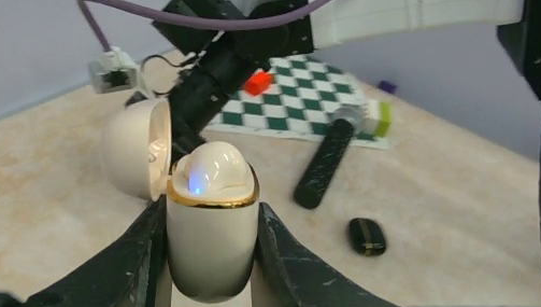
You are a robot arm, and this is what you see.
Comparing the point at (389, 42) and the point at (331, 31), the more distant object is the point at (389, 42).
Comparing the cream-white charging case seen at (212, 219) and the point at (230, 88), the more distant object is the point at (230, 88).
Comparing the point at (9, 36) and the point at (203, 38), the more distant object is the point at (9, 36).
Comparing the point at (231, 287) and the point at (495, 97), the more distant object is the point at (495, 97).
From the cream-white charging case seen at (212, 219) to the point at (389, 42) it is ninety-three centimetres.
